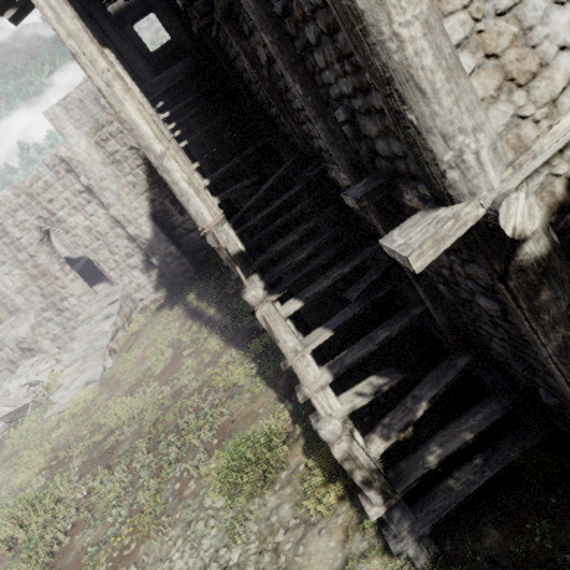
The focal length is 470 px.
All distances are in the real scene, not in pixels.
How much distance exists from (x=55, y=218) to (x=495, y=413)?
795 inches

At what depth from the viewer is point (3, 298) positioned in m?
30.2

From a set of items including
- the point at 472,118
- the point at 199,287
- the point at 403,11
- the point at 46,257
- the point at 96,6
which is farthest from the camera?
the point at 46,257

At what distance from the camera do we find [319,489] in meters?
7.35

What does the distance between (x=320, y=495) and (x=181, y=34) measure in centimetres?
1022

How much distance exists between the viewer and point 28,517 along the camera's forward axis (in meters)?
12.6

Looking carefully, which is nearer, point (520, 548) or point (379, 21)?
point (379, 21)

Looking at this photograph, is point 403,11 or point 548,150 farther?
point 548,150

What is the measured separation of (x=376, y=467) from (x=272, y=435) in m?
3.37

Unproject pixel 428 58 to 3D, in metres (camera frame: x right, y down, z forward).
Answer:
(0.87, -1.38, 2.63)

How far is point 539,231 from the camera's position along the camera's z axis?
3.00m

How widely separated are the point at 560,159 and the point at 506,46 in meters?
0.88

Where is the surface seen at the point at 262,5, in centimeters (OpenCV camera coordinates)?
(-24, -293, 460)

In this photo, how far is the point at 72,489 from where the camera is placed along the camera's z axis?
12.7 metres

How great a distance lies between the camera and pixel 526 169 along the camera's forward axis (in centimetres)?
290

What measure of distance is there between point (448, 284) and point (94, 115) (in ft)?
135

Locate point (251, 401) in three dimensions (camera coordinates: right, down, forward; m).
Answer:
(-0.66, 2.46, 10.86)

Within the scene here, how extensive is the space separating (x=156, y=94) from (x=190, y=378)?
822 cm

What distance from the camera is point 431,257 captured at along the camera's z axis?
296 cm

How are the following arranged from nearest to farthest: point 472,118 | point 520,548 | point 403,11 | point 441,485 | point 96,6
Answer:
point 403,11 < point 472,118 < point 520,548 < point 441,485 < point 96,6

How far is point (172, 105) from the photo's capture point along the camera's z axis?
11410mm

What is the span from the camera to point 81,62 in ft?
22.7

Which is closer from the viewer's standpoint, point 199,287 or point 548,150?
point 548,150
